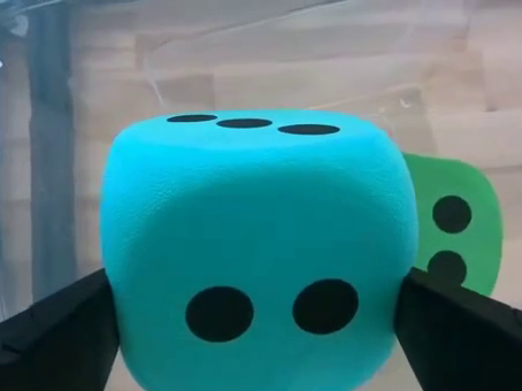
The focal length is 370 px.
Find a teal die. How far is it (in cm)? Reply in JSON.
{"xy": [251, 259], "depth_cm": 8.3}
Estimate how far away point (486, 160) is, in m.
0.248
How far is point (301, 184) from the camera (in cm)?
7.9
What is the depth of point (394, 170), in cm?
8.6
